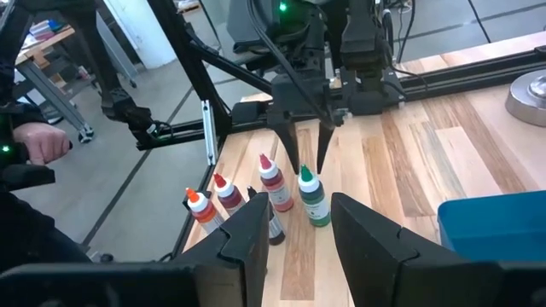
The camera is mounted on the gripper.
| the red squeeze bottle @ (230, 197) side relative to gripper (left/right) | left |
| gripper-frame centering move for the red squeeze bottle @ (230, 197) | left: 7.7 centimeters and down: 15.5 centimeters |
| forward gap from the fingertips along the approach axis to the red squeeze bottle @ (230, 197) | 28.2 centimeters |
